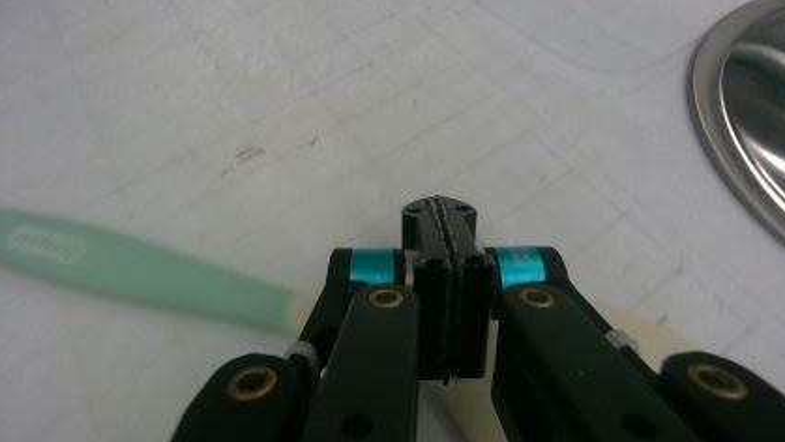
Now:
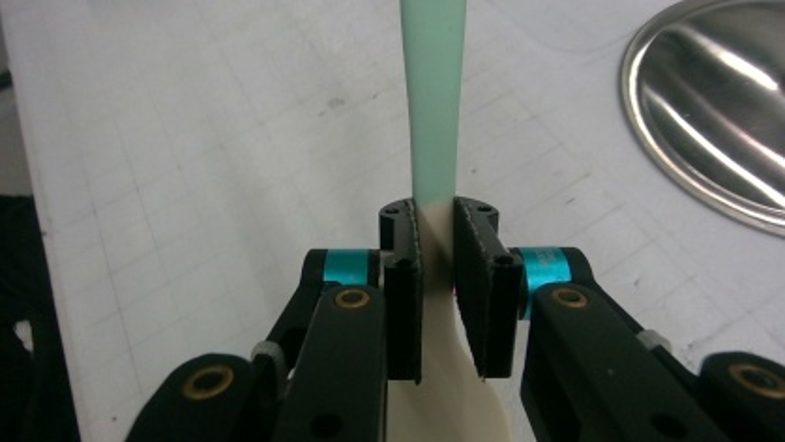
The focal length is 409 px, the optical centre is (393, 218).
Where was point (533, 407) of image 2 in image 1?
on the gripper
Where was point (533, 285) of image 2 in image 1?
on the gripper
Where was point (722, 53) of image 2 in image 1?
out of view
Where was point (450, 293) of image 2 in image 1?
moved
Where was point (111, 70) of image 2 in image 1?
out of view
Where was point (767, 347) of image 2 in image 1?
out of view
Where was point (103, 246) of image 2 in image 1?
out of view
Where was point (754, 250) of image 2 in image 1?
out of view
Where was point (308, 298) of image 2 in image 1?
on the gripper
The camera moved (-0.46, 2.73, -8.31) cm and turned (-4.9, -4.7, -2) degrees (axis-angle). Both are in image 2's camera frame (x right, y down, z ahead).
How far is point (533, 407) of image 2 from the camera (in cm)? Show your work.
In image 1: it moves with the camera, so can't triangulate
Depth by eye: about 6.9 cm
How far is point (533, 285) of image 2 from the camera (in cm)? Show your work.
In image 1: it moves with the camera, so can't triangulate
Depth by eye: about 7.5 cm
